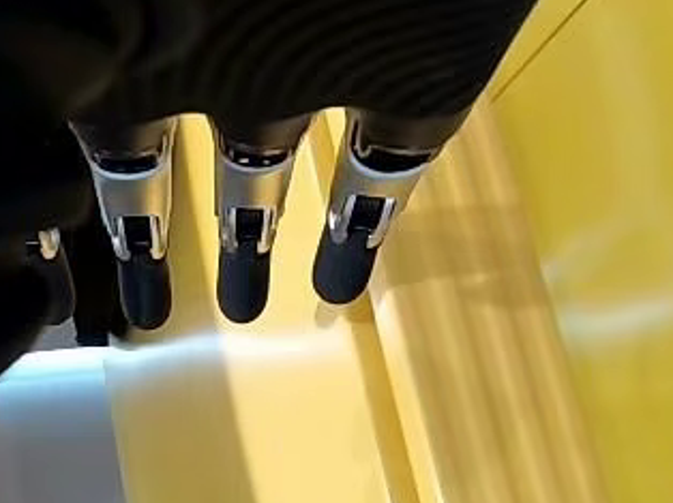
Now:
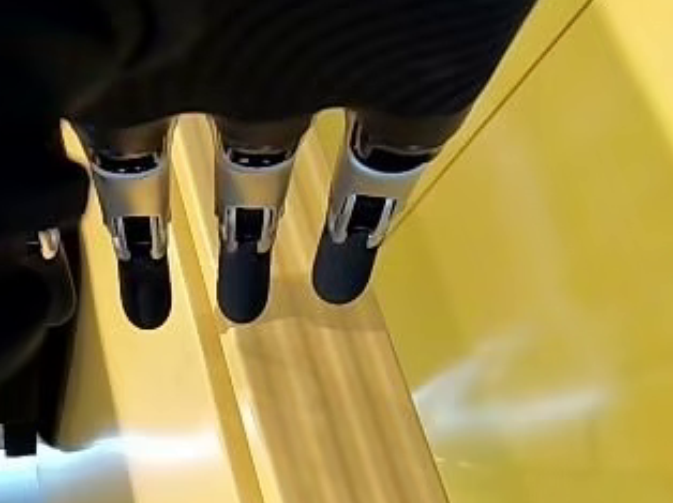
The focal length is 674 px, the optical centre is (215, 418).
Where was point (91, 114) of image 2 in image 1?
on the gripper
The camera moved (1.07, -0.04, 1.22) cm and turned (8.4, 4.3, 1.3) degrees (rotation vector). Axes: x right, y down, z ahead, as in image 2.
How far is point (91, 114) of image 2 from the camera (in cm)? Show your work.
Same point in image 1: it moves with the camera, so can't triangulate
Depth by eye ≈ 7.5 cm
